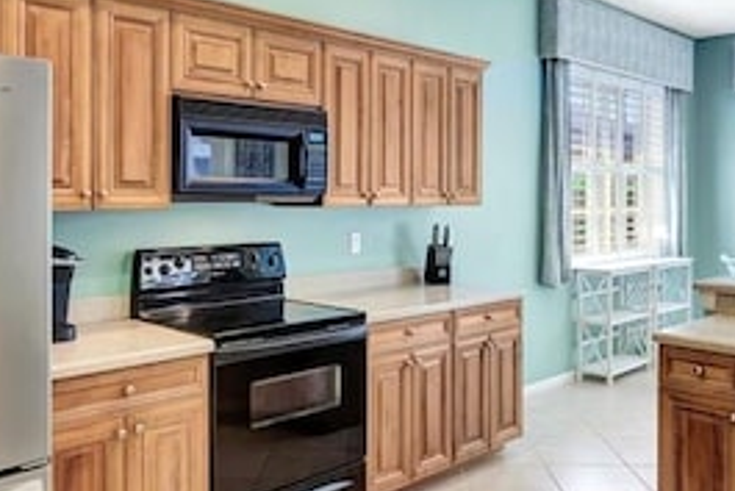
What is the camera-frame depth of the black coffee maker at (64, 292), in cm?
255.1
